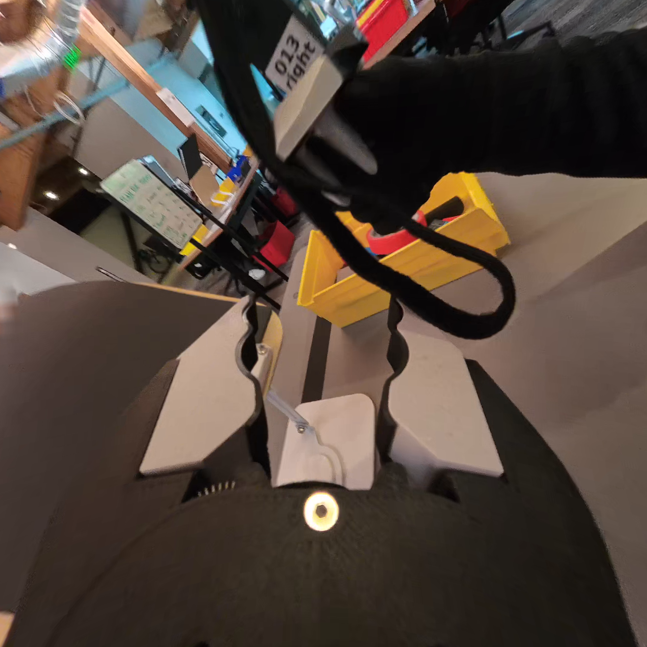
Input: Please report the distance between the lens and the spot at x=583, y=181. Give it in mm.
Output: 337
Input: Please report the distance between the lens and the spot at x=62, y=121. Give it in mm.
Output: 4869
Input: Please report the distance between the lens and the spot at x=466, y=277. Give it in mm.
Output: 378
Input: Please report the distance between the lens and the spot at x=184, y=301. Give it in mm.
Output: 336
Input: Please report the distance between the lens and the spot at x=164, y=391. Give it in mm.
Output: 78
